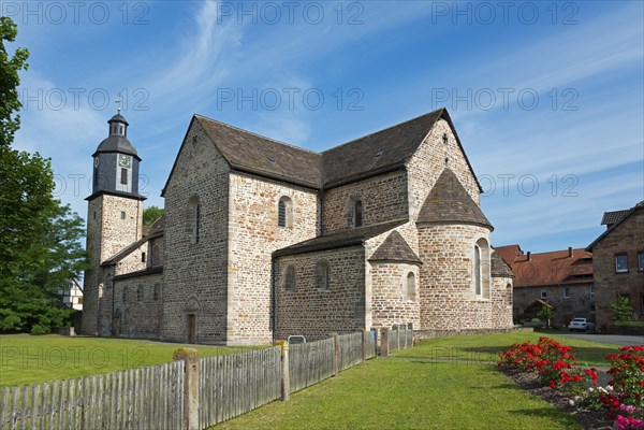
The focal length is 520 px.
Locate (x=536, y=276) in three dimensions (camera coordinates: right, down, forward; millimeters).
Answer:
(23085, 6654, 56156)

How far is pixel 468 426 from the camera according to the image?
843 cm

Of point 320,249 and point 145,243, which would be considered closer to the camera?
point 320,249

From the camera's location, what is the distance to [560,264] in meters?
55.1

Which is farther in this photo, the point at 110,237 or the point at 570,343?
the point at 110,237

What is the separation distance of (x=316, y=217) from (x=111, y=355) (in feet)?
50.1

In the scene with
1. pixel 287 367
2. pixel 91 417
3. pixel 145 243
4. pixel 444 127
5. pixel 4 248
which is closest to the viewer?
pixel 91 417

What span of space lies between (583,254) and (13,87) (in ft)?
173

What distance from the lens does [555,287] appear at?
53.7 metres

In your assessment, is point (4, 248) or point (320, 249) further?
point (320, 249)

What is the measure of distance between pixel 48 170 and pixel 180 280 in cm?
1043

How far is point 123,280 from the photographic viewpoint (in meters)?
41.9

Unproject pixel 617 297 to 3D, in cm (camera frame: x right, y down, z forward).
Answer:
(2235, 621, 3938)

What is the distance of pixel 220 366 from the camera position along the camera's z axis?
9.38m

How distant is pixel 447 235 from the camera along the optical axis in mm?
26672

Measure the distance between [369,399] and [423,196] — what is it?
18.7 m

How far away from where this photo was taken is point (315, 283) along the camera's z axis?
26688mm

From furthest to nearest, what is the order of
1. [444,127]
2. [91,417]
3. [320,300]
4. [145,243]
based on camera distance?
[145,243]
[444,127]
[320,300]
[91,417]

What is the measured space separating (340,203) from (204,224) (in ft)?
26.5

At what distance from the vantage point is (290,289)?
93.0ft

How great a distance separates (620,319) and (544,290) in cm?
1739

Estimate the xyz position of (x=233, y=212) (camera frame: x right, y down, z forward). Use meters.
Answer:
(-4.70, -0.14, 27.62)

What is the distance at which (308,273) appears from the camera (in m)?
27.2
